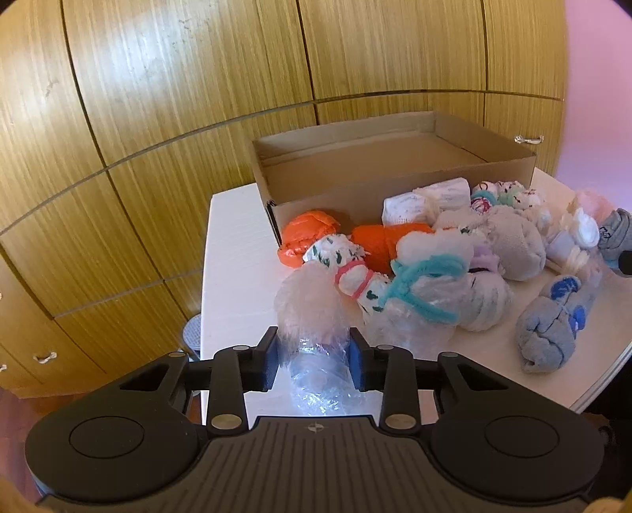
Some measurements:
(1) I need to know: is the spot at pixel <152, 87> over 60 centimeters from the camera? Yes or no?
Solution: No
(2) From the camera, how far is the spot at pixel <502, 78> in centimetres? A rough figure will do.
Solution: 41 centimeters
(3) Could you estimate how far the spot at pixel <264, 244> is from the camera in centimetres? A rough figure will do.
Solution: 27 centimeters
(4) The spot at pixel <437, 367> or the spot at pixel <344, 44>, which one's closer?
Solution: The spot at pixel <437, 367>
